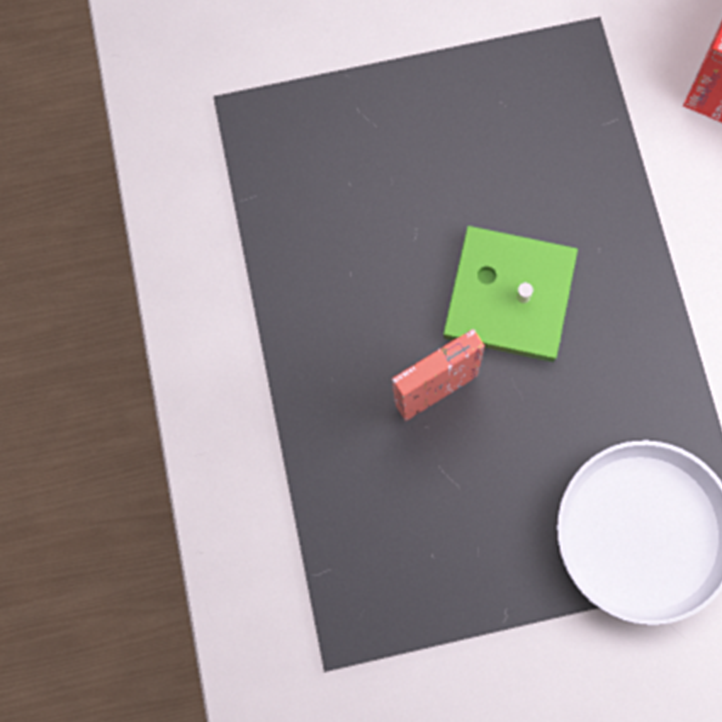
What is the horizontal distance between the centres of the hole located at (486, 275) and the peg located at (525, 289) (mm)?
30 millimeters
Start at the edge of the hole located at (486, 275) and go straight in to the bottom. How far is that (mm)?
11 millimeters
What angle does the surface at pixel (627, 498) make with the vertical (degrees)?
90°
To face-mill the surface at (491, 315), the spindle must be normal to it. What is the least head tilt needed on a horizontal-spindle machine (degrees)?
90°
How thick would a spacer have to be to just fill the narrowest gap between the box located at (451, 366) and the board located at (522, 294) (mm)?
12 millimeters
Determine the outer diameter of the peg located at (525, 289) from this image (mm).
10 millimeters
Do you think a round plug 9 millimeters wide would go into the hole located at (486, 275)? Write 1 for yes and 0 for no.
1
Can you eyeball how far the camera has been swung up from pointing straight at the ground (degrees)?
13°
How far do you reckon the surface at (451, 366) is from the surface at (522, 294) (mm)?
103 millimeters
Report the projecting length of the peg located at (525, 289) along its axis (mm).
18 millimeters
